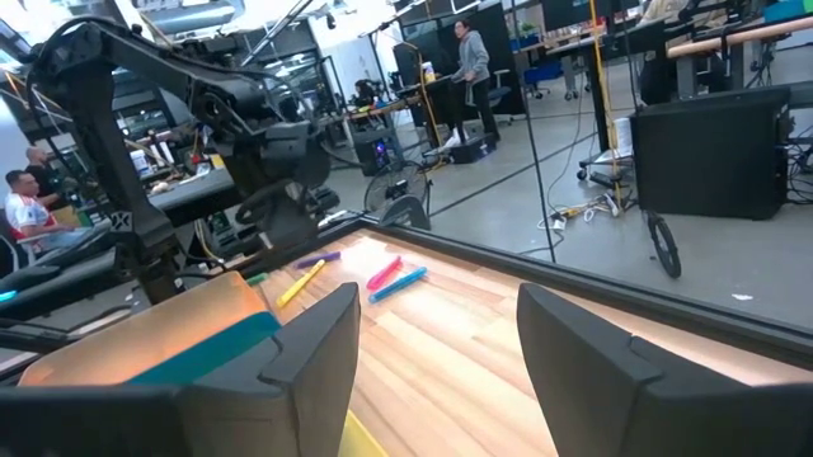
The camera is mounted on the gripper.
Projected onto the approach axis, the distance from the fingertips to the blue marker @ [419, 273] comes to 40.1 cm.
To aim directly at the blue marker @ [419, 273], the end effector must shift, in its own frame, down.
